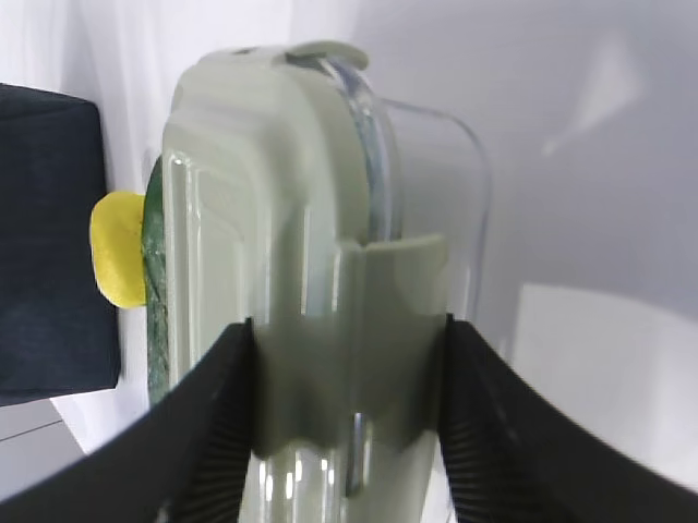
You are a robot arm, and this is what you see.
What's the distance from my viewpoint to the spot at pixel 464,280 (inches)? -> Roughly 6.4 inches from the viewpoint.
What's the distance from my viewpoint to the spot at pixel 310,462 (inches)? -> Roughly 4.2 inches from the viewpoint.
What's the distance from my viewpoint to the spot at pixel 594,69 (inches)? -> Roughly 4.8 inches from the viewpoint.
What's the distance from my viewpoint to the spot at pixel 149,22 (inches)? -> Roughly 12.0 inches from the viewpoint.
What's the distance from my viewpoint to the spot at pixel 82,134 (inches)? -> Roughly 15.5 inches from the viewpoint.
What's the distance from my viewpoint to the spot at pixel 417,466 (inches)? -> Roughly 4.3 inches from the viewpoint.
